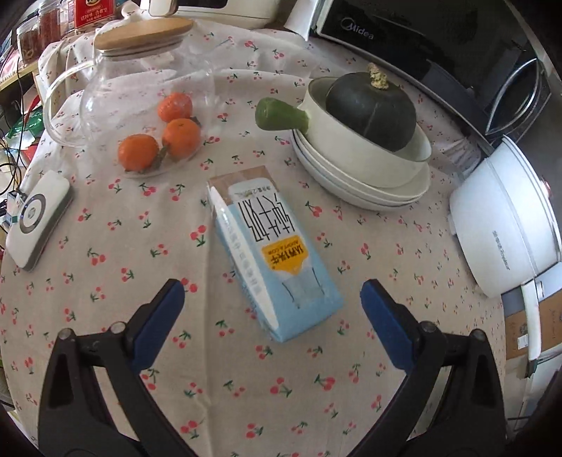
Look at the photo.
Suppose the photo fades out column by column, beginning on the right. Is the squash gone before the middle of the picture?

yes

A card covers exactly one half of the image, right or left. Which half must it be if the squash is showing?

left

